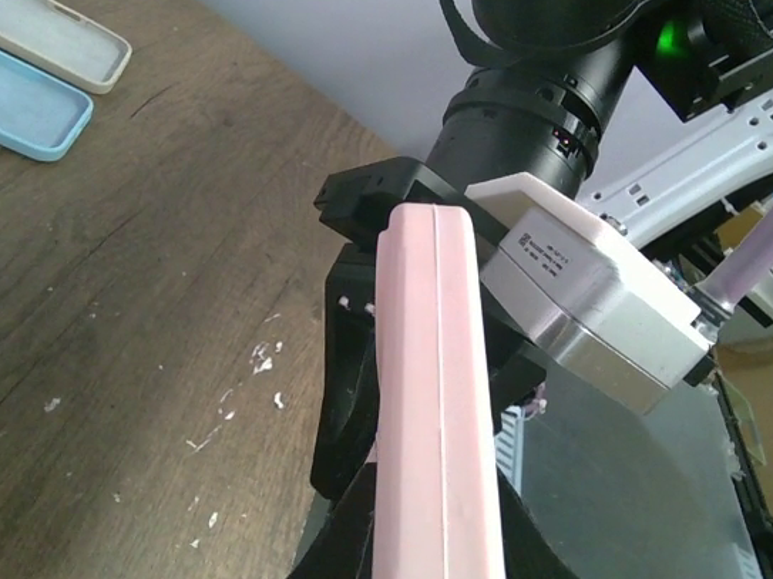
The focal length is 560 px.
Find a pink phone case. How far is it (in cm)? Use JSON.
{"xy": [439, 548], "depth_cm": 6.0}
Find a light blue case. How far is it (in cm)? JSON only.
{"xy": [27, 111], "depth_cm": 38.2}
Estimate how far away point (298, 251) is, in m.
0.477
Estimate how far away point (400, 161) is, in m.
0.162
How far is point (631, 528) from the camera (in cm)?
54.0
